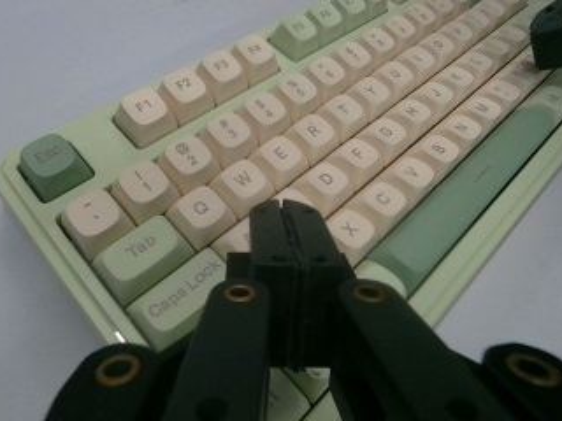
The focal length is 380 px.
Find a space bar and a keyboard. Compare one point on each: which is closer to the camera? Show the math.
Space bar: at (410, 251), depth ≈ 12.7 cm
Keyboard: at (378, 111), depth ≈ 16.4 cm
Depths: 12.7 < 16.4
Answer: space bar
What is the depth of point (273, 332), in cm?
7.6
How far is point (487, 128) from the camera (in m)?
0.163
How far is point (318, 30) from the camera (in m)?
0.181
